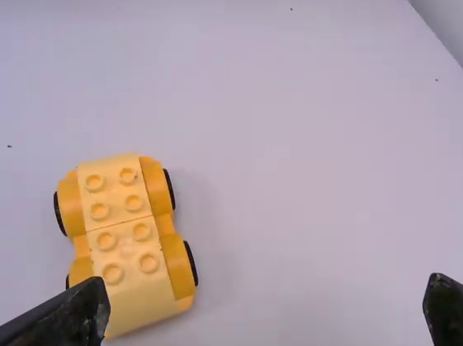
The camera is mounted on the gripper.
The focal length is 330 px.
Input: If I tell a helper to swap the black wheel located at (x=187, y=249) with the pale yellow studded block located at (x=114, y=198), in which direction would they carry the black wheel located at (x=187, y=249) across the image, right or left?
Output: Left.
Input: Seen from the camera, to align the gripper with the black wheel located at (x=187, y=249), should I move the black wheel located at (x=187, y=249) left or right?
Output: Right.
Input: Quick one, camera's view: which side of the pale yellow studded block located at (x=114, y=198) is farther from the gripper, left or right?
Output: Left.
